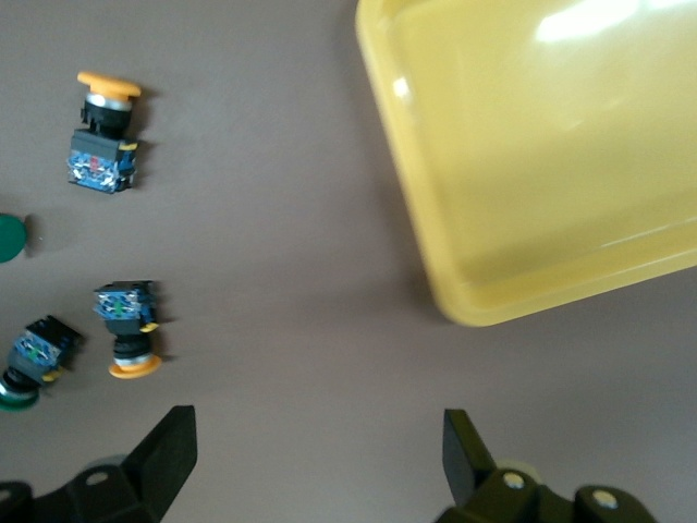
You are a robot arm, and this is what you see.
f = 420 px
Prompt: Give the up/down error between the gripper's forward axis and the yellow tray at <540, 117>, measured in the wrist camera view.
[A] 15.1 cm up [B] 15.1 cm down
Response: [A] 15.1 cm up

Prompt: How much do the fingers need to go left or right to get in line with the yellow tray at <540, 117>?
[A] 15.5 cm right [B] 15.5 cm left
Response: [A] 15.5 cm right

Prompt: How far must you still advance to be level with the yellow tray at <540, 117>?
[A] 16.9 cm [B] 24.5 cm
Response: [A] 16.9 cm

